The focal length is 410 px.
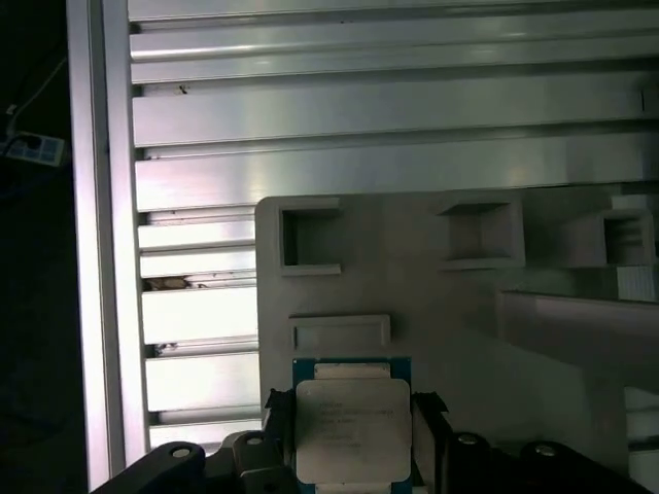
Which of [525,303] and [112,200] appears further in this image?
[112,200]

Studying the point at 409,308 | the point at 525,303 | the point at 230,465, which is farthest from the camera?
the point at 409,308

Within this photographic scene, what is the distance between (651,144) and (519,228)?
133 mm

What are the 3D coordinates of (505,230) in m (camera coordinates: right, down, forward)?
(0.092, -0.012, 0.213)

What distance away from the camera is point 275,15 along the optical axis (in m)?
0.253

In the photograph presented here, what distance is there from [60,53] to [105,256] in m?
1.141

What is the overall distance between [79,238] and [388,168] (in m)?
0.191

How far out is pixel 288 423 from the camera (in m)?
0.130

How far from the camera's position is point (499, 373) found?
0.792 feet

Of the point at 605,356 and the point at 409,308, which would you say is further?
the point at 409,308

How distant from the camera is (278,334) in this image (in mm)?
237

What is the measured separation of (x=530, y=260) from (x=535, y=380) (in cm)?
7.2

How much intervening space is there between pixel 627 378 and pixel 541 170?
0.486 ft

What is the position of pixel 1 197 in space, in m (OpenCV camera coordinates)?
(-0.838, -0.141, 1.029)

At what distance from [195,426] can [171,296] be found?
78 millimetres

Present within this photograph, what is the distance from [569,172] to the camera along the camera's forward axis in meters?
0.253

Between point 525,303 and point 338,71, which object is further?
point 338,71

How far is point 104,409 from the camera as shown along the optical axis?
0.784 ft

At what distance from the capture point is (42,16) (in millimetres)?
1078

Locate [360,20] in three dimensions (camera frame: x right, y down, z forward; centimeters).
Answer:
(2.0, -14.6, 25.5)

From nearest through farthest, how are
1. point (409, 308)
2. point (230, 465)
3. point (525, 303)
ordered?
point (230, 465), point (525, 303), point (409, 308)

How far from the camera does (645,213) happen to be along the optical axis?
0.208m

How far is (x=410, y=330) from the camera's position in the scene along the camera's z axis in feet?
0.788
